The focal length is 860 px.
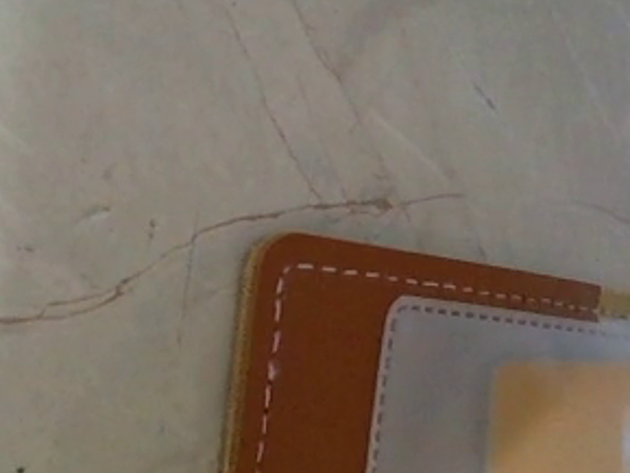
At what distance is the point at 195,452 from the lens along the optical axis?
8.8 cm

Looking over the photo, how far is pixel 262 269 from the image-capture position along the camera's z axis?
9.1 centimetres

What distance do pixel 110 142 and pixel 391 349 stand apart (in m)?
0.04

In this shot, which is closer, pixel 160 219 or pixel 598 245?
pixel 160 219

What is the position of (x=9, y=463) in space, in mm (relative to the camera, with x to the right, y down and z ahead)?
(-28, 21, 76)

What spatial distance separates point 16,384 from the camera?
0.08 metres

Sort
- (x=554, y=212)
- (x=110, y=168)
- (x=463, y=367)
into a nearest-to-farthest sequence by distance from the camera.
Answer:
(x=110, y=168)
(x=463, y=367)
(x=554, y=212)

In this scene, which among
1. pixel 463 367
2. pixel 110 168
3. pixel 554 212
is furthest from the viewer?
pixel 554 212

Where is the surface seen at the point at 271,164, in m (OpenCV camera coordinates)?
(-0.005, -0.008, 0.094)

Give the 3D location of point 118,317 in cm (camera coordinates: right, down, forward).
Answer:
(-1.9, 0.8, 8.3)

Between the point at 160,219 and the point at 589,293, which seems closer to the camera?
the point at 160,219

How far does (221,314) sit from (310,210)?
0.02 meters

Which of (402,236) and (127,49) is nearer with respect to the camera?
(127,49)

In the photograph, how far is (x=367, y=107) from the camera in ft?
0.34

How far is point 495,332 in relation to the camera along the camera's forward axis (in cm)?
10.9

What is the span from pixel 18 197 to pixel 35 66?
12 mm

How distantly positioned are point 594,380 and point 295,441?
0.05 metres

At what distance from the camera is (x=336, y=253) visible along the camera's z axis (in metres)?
0.10

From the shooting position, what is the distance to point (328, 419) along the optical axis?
0.307 feet

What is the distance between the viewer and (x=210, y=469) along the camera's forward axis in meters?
0.09

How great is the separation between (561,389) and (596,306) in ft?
0.05

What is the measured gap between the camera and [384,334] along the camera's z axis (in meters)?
0.10
